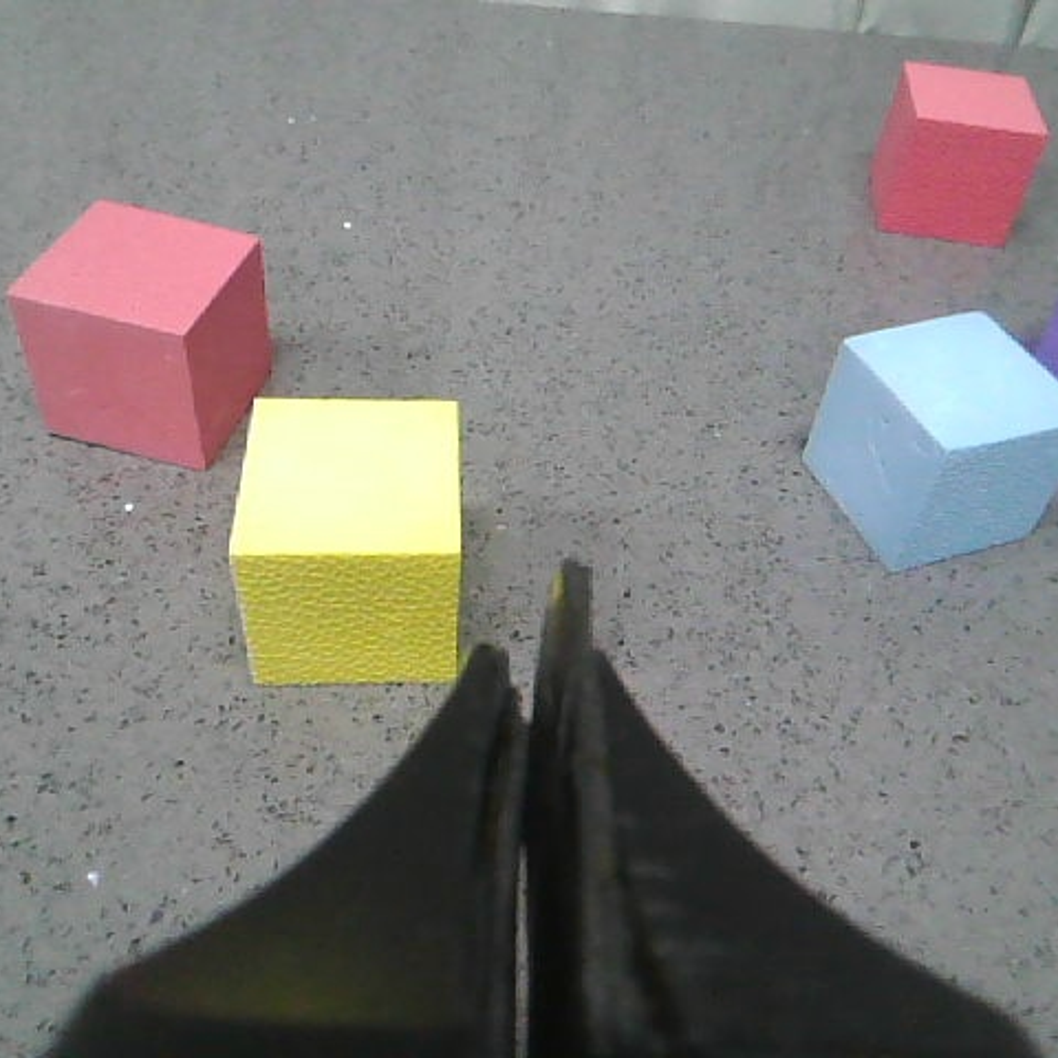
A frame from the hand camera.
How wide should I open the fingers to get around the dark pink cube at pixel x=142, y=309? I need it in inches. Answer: Roughly 3.6 inches
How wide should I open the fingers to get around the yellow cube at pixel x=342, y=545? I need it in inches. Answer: Roughly 2.3 inches
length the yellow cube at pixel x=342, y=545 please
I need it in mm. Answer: Roughly 83 millimetres
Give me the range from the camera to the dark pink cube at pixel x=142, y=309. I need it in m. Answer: Roughly 0.344 metres
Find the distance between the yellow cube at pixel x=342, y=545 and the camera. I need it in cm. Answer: Roughly 28.2 centimetres
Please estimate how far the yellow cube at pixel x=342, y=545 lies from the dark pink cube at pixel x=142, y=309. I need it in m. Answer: Roughly 0.121 metres
